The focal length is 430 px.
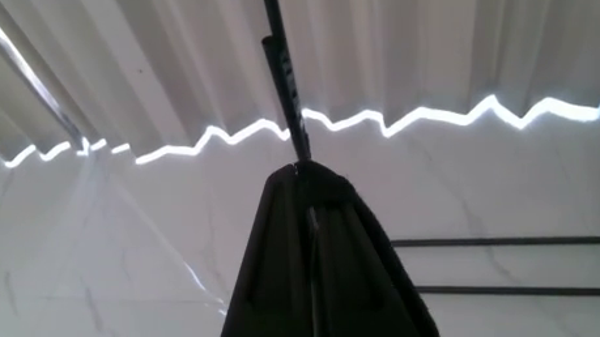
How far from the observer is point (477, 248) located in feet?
3.826

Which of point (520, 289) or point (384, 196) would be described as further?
point (384, 196)

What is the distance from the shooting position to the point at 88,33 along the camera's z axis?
4.472 ft

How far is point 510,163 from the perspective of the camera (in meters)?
1.326

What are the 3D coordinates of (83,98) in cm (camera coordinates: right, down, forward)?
(-83.0, -26.9, 157.5)

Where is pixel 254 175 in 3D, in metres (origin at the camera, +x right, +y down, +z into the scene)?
(-0.156, 0.028, 1.463)

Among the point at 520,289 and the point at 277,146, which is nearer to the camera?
the point at 520,289

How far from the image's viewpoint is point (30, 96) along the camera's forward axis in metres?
1.555

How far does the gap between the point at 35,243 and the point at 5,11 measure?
0.788 meters

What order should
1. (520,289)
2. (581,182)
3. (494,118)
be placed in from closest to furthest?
(520,289)
(581,182)
(494,118)

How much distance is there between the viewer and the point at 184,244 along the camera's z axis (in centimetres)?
133.2

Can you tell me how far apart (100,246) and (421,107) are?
1209 mm

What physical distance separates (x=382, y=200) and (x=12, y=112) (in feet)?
4.841

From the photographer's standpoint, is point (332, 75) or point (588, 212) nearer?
point (588, 212)

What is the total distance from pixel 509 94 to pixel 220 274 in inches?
43.46

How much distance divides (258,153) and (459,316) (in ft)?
2.723

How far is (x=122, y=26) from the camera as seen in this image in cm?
134.8

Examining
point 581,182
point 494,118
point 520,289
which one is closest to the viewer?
point 520,289

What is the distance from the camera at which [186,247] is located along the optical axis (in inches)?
52.17

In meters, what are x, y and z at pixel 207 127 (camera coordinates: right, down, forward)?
(-0.361, -0.159, 1.649)

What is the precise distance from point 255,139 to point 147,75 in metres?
0.448

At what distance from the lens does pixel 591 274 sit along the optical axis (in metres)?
1.071

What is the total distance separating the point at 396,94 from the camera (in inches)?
59.23
